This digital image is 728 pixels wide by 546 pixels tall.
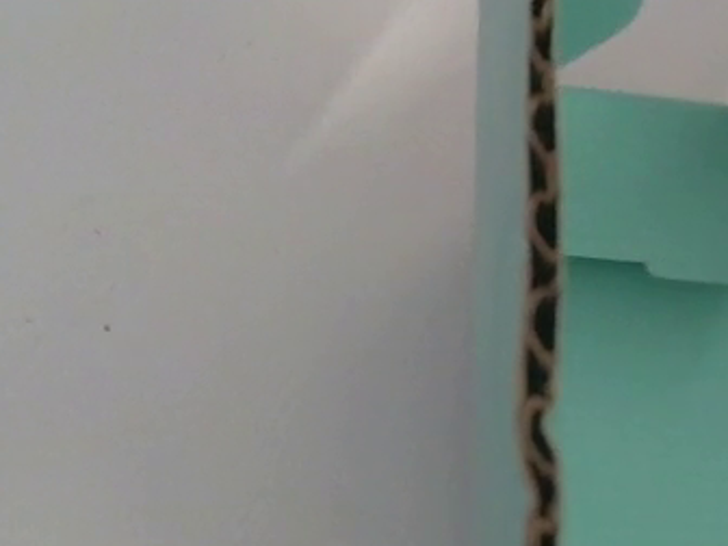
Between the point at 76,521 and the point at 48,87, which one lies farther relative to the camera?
the point at 48,87

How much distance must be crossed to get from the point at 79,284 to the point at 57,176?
0.03 m

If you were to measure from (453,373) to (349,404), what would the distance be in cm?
3.1

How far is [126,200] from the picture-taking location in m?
0.25

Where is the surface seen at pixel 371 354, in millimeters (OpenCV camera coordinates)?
(3, 23, 238)

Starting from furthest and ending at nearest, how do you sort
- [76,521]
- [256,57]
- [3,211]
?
[256,57], [3,211], [76,521]

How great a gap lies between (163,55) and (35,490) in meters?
0.13

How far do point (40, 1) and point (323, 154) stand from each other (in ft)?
0.31

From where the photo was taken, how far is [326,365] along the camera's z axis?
0.771 ft

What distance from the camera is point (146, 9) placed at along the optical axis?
27.2 centimetres

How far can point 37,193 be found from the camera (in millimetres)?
244

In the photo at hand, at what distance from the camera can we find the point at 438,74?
277mm

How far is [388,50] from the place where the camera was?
27.8 centimetres

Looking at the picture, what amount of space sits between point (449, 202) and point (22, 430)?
13.3 centimetres

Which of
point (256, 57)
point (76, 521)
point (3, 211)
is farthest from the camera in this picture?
point (256, 57)

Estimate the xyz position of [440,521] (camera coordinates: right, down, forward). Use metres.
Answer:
(0.021, 0.066, 0.222)

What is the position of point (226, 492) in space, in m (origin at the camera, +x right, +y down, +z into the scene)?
(-0.035, 0.057, 0.219)

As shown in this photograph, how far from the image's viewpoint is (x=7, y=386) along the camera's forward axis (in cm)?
22.3

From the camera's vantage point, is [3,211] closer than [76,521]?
No

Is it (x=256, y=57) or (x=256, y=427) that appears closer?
(x=256, y=427)

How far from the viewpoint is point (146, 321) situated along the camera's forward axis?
23.4cm

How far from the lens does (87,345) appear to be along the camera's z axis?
22.9 centimetres

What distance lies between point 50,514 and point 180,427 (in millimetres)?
37
